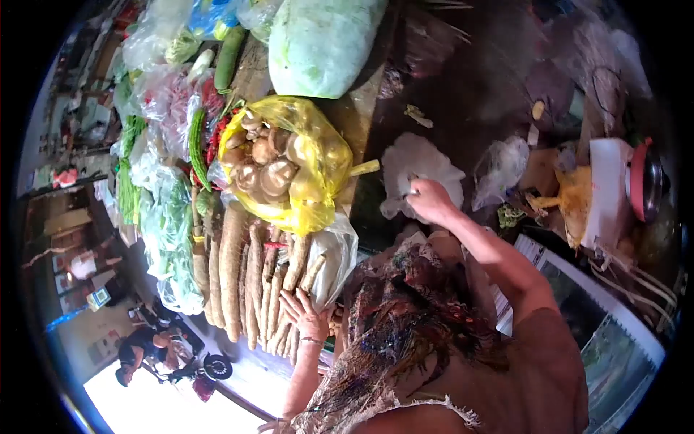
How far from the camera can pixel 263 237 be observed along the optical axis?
513 millimetres

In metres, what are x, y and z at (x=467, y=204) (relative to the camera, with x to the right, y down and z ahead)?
(0.571, -0.068, 1.033)

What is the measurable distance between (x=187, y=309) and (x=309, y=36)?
0.89 metres

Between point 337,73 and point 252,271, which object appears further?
point 252,271

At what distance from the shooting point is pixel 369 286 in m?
0.59

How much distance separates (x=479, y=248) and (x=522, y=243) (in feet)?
2.59

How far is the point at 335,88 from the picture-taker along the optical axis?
0.34 meters

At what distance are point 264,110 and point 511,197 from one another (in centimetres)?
110.4

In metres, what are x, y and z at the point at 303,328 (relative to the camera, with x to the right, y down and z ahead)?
(-0.132, 0.282, 0.506)

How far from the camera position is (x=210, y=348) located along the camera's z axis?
1.97 m

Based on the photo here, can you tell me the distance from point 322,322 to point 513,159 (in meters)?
1.09

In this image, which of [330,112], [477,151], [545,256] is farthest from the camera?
[477,151]

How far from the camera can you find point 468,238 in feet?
1.12

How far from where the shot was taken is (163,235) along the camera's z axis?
57.2 centimetres

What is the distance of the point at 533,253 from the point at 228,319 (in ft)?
4.01

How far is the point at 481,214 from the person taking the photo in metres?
1.00

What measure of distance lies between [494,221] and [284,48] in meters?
1.14

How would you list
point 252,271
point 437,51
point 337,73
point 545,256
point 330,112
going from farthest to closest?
point 437,51 → point 545,256 → point 252,271 → point 330,112 → point 337,73

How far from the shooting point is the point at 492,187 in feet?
3.13

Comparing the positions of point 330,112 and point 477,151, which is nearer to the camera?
point 330,112

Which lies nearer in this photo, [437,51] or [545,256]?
[545,256]

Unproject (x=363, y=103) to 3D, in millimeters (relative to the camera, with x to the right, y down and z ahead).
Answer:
(16, -228, 403)

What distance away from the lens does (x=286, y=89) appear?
33.0 cm
